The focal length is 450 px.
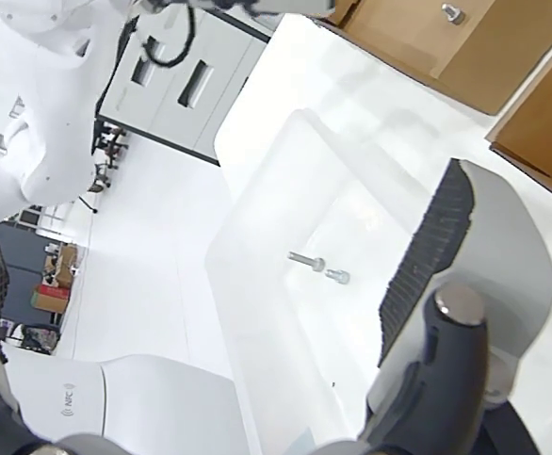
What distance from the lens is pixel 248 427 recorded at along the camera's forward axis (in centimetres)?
34.5

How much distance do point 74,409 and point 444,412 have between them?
1.560 feet

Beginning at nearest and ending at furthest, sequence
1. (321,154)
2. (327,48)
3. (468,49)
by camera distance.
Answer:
1. (468,49)
2. (321,154)
3. (327,48)

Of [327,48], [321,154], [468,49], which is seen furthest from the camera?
[327,48]

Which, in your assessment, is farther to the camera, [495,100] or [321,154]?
[321,154]

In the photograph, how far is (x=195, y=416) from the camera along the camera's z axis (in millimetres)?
502

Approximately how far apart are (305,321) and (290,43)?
17.68 inches

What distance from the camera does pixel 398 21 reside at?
0.49 m

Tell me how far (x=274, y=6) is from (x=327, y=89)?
0.970 feet

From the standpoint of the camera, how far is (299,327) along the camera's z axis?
484 millimetres

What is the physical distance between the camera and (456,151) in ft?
1.26

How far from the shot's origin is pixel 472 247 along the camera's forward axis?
3.43 inches

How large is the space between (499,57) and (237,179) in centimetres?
47.6

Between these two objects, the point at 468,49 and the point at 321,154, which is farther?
the point at 321,154

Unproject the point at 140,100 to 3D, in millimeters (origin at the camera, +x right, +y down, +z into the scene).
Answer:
(-371, -330, 1139)

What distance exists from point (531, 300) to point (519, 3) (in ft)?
1.00

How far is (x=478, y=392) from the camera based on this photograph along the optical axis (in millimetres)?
75

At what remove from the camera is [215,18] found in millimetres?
1076

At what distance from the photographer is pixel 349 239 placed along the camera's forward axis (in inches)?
18.16

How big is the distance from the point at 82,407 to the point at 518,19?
1.696 feet

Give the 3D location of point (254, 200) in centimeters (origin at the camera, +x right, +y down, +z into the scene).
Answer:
(-2.8, -2.6, 46.3)

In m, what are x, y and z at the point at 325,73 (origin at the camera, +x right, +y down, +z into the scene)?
(0.059, -0.203, 0.595)
